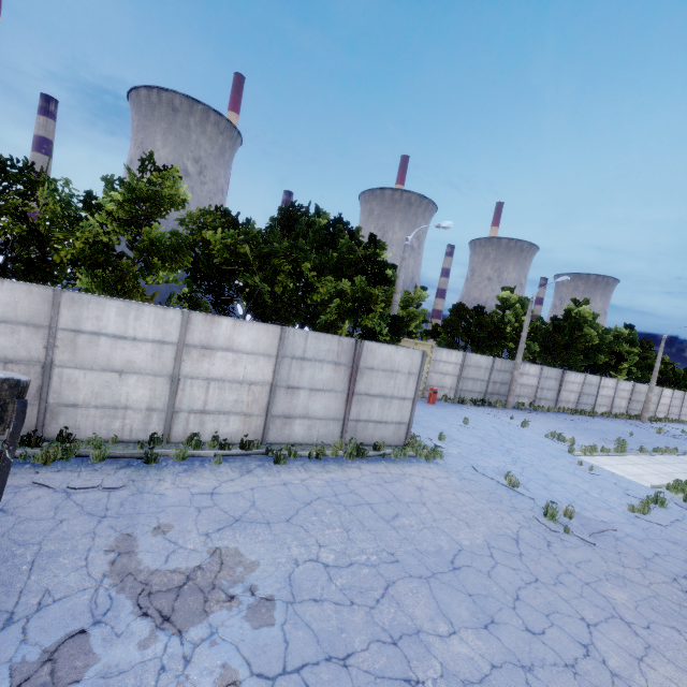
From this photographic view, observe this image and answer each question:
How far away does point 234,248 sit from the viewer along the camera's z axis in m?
13.4

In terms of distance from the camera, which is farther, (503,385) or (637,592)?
(503,385)

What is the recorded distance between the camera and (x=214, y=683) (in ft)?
12.6

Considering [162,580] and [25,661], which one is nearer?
[25,661]

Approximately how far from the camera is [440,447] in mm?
13672

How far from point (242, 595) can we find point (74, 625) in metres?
2.01

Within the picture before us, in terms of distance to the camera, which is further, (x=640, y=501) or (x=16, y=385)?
(x=640, y=501)

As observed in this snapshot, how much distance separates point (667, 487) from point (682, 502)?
1616 mm

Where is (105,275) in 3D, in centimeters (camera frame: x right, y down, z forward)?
(-607, -174, 877)

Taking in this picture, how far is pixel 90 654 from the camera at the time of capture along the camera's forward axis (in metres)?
3.90

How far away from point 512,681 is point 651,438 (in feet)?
98.2

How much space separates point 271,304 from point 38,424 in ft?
26.5

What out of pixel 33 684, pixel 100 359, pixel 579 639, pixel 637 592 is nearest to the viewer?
pixel 33 684

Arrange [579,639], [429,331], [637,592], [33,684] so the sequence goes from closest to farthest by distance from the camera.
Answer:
1. [33,684]
2. [579,639]
3. [637,592]
4. [429,331]

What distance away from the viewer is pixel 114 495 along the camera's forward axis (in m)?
6.83

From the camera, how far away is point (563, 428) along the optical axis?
23.0m

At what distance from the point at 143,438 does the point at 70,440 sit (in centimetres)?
159

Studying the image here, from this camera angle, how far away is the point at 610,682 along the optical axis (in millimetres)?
4805

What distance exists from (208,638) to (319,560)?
2175 millimetres

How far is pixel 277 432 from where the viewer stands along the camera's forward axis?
35.8ft

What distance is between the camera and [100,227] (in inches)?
396

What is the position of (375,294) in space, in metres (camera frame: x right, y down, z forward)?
(1.27, -1.96, 13.77)

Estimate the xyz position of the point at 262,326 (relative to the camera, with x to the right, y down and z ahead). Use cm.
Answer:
(-241, -50, 1023)
